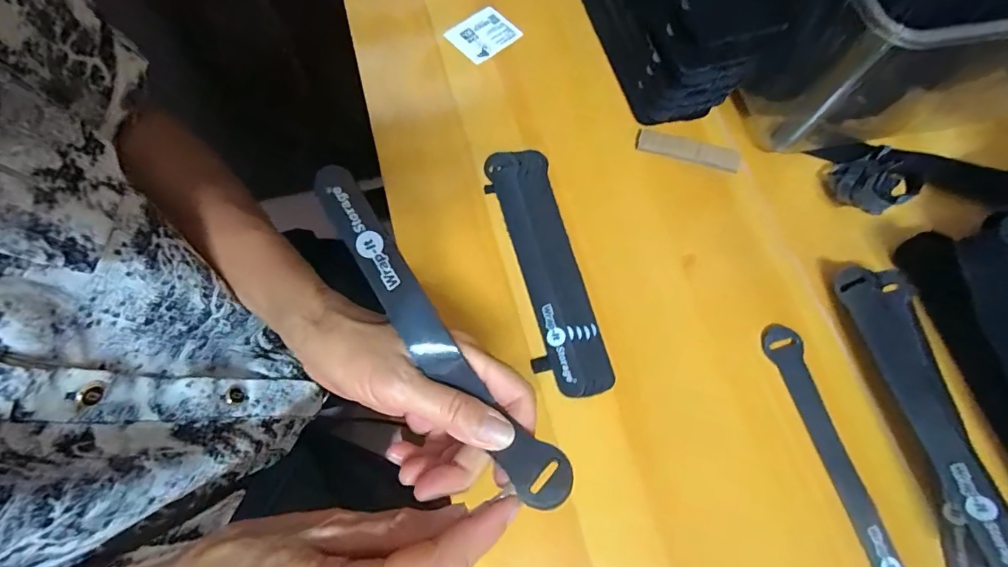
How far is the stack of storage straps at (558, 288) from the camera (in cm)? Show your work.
Endpoints: (504, 152), (582, 397)
Real size ≈ 19.6 cm
Size in pixels = √((582 − 504)² + (397 − 152)²) = 257 px
Focal length ≈ 460 px
Depth = focal length × real size ÷ size in pixels = 460 × 19.6 ÷ 257 = 35.1 cm
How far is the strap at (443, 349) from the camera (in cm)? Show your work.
Endpoints: (315, 180), (560, 503)
Real size ≈ 19.7 cm
Size in pixels = √((560 − 315)² + (503 − 180)²) = 405 px
Depth = focal length × real size ÷ size in pixels = 460 × 19.7 ÷ 405 = 22.4 cm
